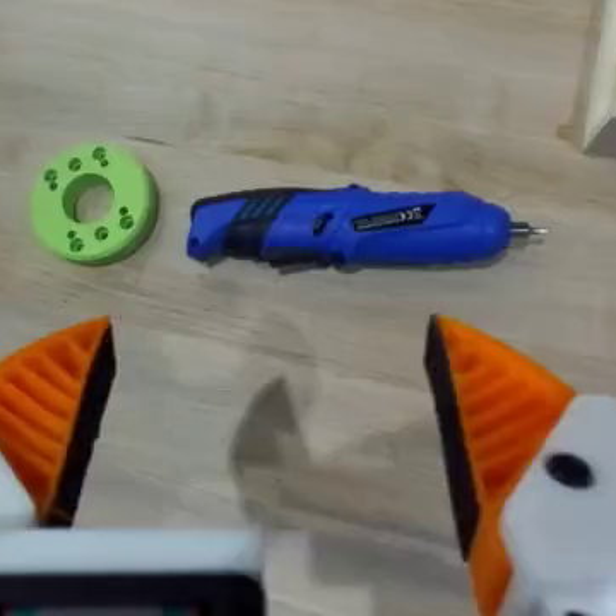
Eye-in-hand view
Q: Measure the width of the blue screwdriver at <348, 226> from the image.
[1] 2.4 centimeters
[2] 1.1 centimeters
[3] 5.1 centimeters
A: 3
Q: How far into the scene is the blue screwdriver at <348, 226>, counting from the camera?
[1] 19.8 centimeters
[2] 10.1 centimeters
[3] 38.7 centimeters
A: 3
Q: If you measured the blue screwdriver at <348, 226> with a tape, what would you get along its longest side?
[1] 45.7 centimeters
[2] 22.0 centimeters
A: 2
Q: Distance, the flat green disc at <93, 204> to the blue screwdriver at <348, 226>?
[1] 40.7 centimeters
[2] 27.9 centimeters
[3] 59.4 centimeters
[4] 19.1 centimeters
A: 4
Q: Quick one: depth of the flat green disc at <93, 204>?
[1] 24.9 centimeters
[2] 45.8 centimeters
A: 2
